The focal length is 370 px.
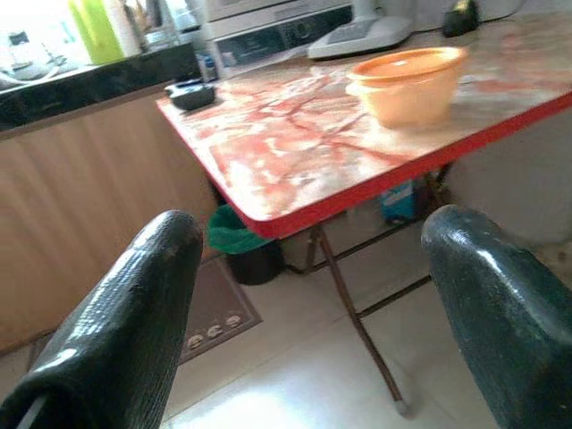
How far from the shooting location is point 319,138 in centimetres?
42.4

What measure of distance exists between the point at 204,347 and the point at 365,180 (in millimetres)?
968

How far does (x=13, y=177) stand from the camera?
3.693 ft

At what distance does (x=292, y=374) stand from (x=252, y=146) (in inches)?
28.48

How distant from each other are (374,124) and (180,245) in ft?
1.24

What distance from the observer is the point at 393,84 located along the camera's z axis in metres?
0.36

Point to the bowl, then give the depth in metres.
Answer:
(407, 82), 0.352 metres

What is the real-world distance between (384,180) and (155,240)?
10.56 inches

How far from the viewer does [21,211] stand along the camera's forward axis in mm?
1170

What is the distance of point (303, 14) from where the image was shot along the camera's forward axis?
115.9 cm

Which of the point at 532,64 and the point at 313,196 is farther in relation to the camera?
the point at 532,64

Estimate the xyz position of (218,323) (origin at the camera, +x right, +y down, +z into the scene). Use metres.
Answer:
(-0.228, 0.360, 1.185)

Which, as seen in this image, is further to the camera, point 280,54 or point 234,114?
point 280,54

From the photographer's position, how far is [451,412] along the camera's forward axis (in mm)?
810

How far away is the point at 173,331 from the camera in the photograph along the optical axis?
7.6 cm

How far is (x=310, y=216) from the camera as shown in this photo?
302 millimetres

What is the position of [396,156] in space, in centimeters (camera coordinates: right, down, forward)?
(10.0, -5.3, 33.8)

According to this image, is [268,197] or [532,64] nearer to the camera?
[268,197]
